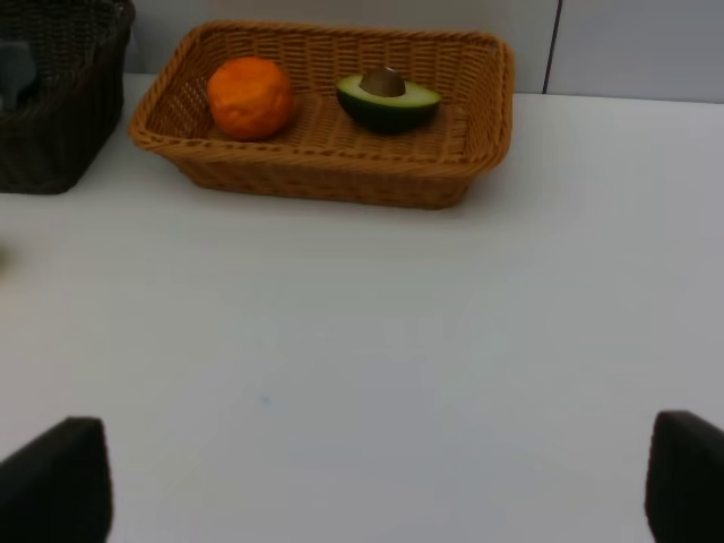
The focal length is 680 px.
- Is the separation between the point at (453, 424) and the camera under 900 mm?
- Yes
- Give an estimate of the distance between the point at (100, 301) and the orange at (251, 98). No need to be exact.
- 203 mm
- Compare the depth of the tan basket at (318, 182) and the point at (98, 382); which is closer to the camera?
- The point at (98, 382)
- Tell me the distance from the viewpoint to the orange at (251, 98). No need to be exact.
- 563 mm
